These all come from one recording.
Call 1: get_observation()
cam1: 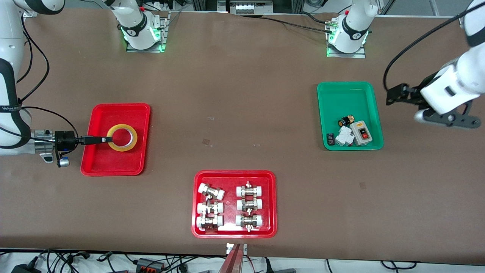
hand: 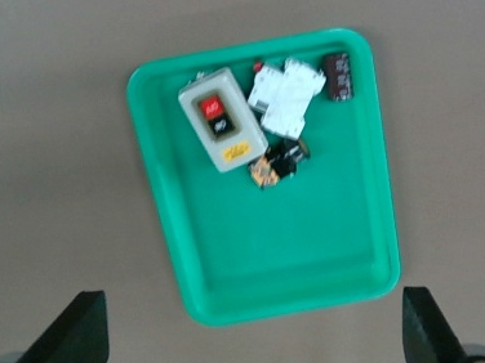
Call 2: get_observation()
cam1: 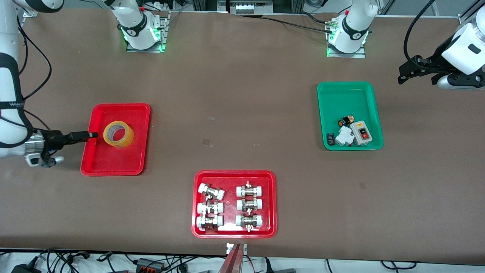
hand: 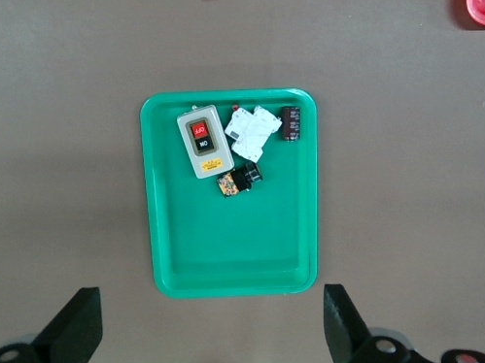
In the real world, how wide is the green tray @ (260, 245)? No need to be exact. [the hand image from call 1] Approximately 27 centimetres.
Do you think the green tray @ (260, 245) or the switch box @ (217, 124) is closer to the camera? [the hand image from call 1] Looks like the switch box.
